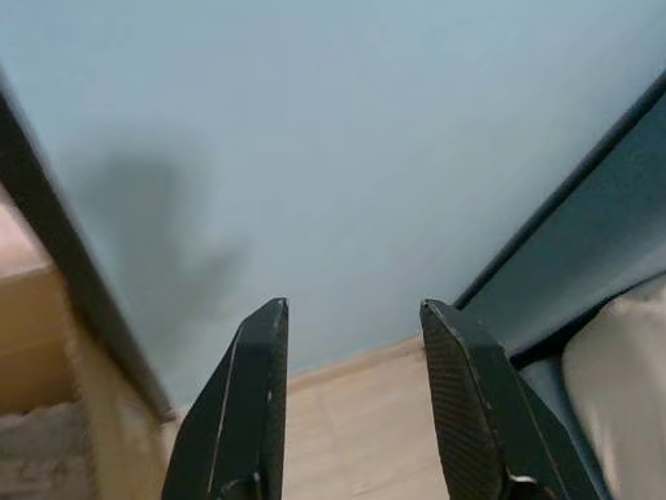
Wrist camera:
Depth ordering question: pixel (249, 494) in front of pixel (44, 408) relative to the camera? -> Yes
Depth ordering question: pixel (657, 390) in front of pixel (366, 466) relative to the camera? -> Yes
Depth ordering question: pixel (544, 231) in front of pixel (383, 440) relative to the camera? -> Yes
